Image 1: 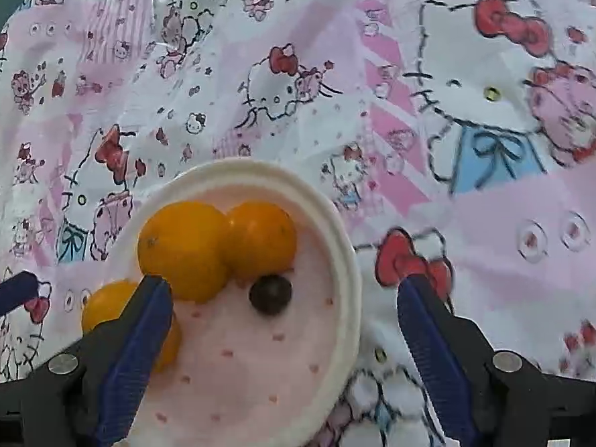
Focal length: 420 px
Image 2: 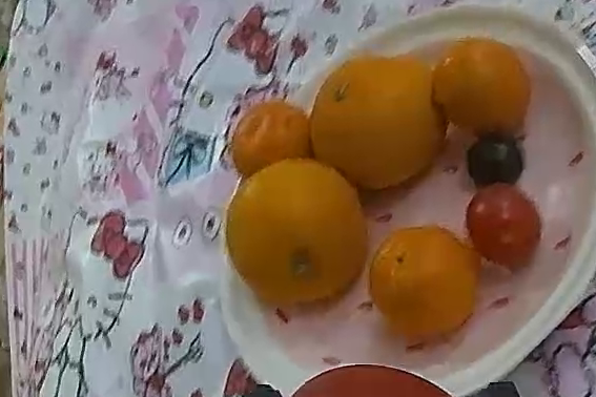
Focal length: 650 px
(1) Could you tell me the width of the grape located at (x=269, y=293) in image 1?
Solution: 2.5 centimetres.
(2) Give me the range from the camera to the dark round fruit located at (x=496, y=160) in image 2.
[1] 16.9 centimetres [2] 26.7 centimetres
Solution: [2]
